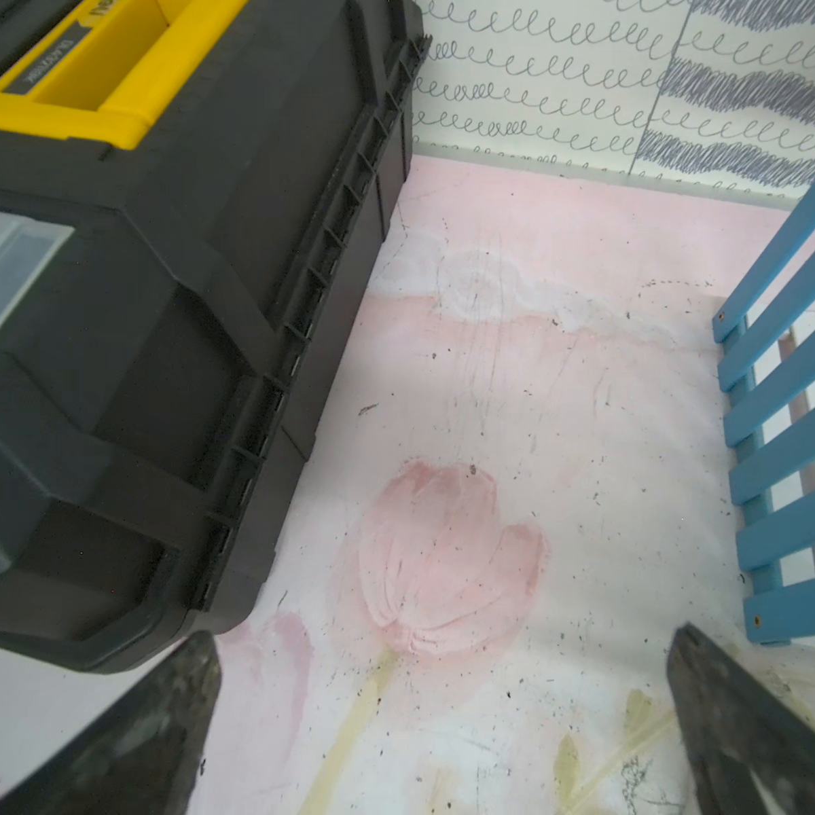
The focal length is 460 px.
### Which way is the toolbox at (85, 281) from the fingertips, left or right, and how far?
0.107 m to the left

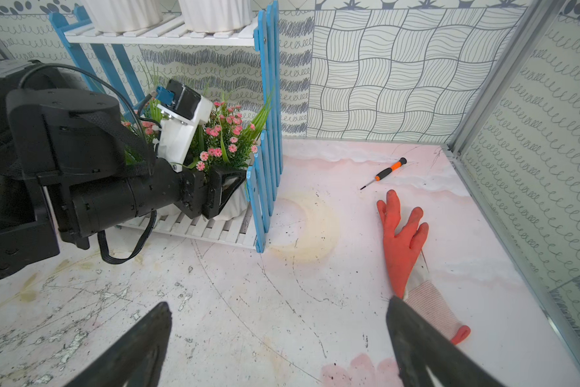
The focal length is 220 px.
### Which way is the orange rubber glove from the fingertips, left or right, and how far?
0.202 m to the right

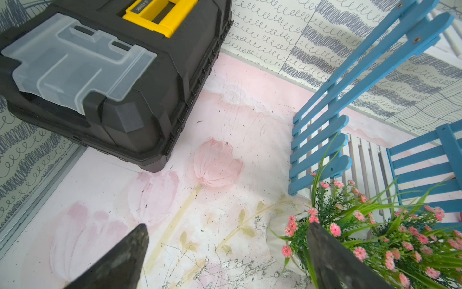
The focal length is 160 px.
### Which way is the pink plant at (350, 225) from the fingertips, left or right, and how far?
0.155 m to the right

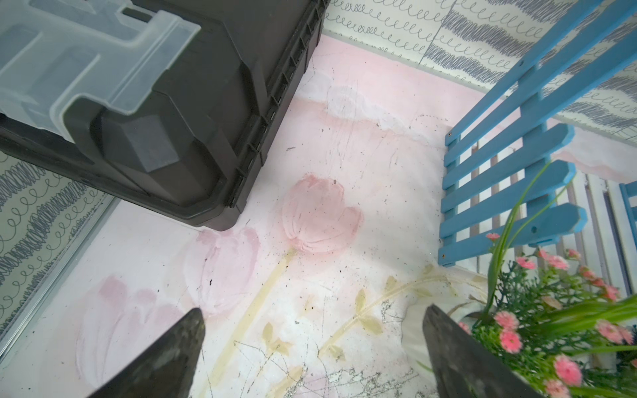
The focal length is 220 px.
### Which way is the pink-flowered plant at (535, 328) from the fingertips, left or right, and how far?
0.162 m to the right

